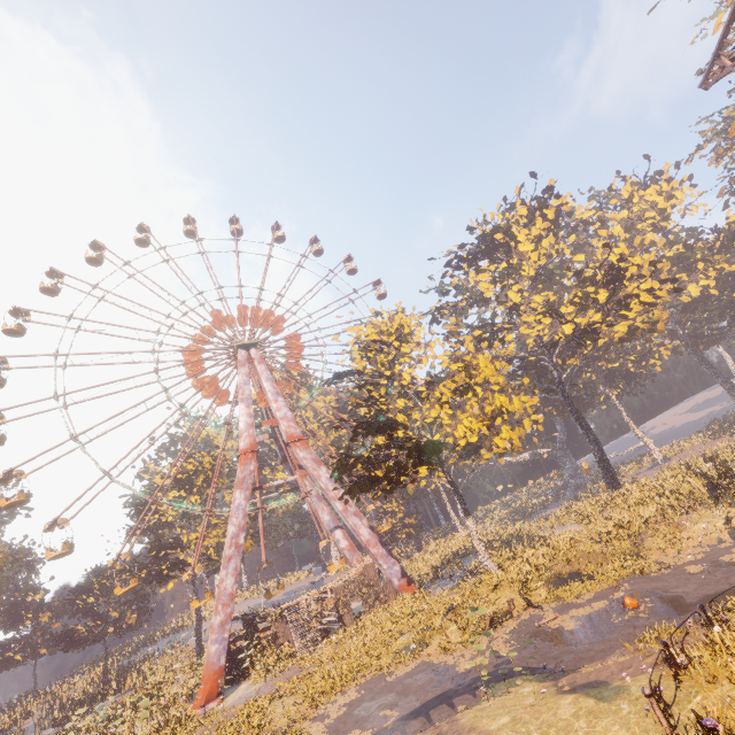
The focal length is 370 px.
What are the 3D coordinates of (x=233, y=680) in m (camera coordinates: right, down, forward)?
(-9.19, 21.50, 25.25)

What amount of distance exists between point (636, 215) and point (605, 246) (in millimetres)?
31722

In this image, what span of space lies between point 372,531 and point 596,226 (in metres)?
50.0

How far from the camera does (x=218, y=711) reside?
19562 mm

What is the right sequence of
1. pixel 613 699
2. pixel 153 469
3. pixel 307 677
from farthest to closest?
pixel 153 469, pixel 307 677, pixel 613 699

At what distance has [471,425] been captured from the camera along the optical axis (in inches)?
869

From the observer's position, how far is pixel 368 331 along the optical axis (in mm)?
25859

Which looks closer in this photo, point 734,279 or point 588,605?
point 588,605

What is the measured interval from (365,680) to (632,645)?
12.4 meters

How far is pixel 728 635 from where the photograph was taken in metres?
8.71

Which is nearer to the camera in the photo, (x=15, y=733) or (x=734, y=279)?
(x=15, y=733)

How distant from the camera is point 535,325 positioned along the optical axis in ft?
99.6

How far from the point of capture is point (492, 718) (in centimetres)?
1013

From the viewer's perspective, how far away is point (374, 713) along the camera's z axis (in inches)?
558

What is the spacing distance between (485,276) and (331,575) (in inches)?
2073

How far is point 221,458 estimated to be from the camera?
3506 centimetres

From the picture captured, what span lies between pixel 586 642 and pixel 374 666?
10775mm

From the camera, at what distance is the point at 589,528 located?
26.8m

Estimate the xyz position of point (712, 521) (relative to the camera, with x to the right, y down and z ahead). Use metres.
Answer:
(17.53, 7.85, 18.67)

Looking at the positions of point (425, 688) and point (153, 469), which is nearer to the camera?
point (425, 688)

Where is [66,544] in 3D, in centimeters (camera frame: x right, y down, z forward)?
(-2251, 1325, 2744)

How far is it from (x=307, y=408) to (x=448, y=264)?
4582cm

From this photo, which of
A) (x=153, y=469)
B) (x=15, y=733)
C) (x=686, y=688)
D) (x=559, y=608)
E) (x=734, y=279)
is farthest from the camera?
(x=153, y=469)
